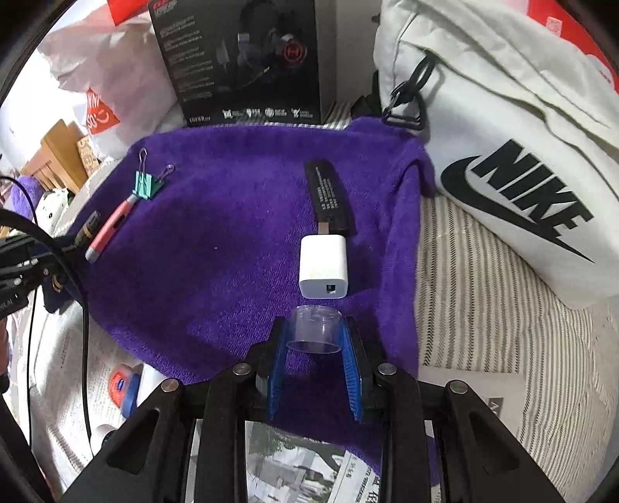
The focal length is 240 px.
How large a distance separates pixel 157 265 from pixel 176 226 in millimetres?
39

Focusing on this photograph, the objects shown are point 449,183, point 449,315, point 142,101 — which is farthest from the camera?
point 142,101

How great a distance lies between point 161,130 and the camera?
26.8cm

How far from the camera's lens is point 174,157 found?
225 mm

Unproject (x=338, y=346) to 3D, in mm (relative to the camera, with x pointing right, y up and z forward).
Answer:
(11, -38, 105)

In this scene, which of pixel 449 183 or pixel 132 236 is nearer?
pixel 449 183

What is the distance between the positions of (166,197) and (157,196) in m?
0.017

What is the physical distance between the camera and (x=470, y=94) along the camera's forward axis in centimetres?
9.9

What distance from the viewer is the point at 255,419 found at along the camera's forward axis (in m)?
0.063

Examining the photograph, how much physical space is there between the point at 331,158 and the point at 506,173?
0.466 ft

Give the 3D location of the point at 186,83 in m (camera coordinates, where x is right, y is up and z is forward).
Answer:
(-0.171, 0.241, 0.213)

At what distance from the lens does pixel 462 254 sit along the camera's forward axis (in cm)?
15.8

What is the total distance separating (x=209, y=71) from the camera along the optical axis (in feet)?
0.649

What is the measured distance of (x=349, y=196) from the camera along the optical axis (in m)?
0.179

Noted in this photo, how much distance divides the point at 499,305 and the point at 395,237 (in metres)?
0.101

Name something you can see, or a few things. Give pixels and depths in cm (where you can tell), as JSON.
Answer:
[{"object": "white USB charger", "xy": [324, 266], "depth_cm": 12.4}, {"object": "small clear plastic cap", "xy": [314, 329]}]

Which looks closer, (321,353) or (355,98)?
(321,353)

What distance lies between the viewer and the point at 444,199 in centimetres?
18.6
